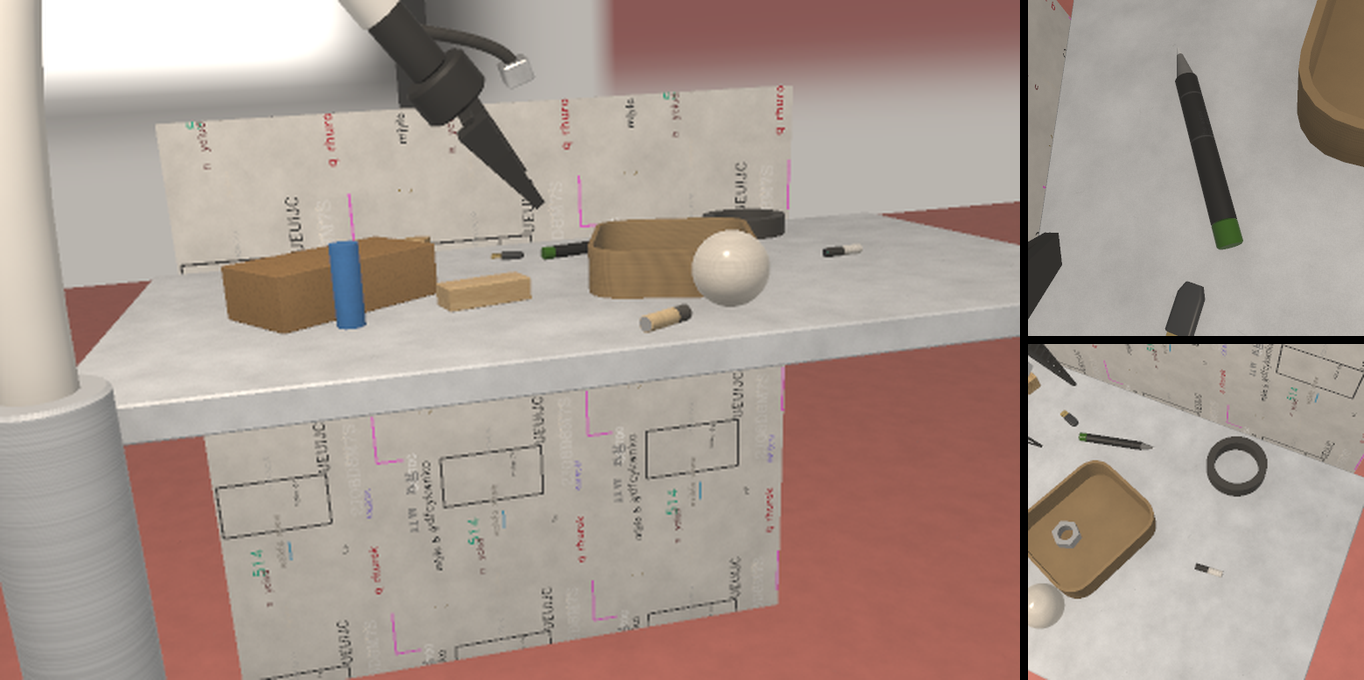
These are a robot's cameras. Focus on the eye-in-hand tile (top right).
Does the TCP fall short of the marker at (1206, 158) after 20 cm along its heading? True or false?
false
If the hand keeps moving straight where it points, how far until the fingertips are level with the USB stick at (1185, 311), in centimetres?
Approximately 5.2 cm.
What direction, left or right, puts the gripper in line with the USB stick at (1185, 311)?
Left!
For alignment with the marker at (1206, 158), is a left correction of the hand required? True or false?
true
